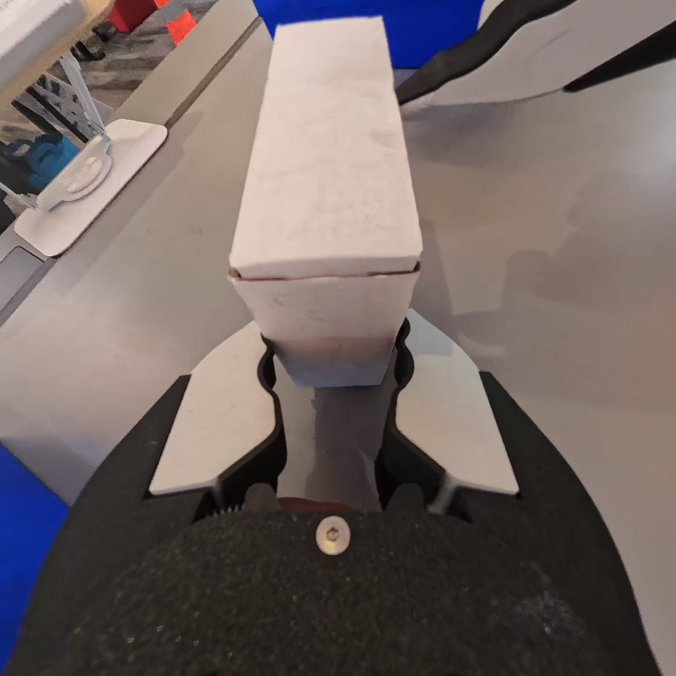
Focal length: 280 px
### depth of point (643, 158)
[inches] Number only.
7.1

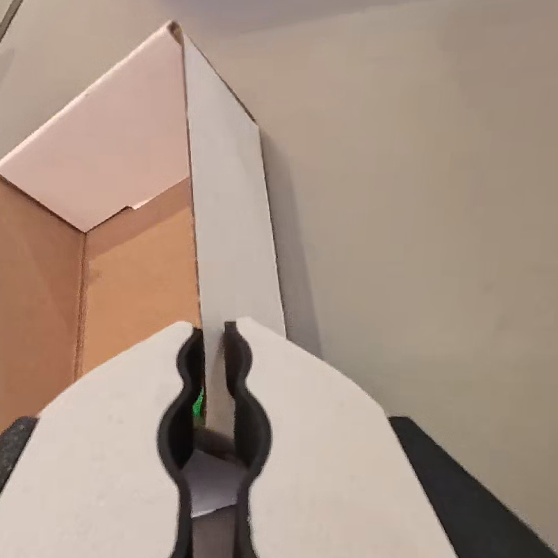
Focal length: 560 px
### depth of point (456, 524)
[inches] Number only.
2.9

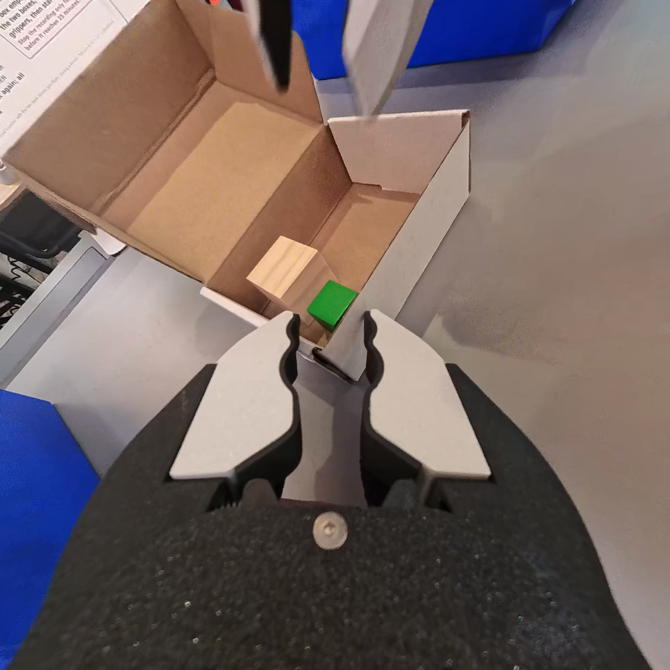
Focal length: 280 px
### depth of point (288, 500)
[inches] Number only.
6.2

